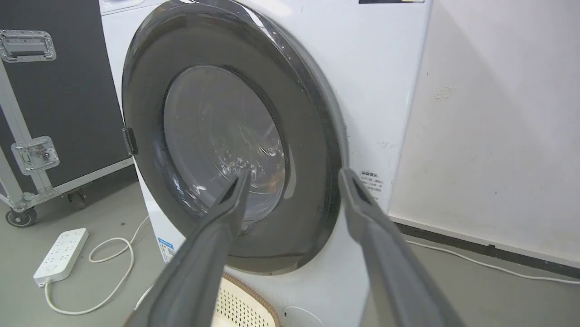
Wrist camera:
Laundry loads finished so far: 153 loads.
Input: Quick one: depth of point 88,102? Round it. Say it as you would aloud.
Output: ninety-four centimetres
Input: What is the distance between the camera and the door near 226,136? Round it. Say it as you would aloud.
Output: forty-four centimetres
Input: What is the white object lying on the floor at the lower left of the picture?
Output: It is a white power strip with a cord.
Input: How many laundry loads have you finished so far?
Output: 153 loads.
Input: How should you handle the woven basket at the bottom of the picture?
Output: Grip its rim gently, without crushing it.
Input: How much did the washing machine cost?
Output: I can't tell its price from the photo.
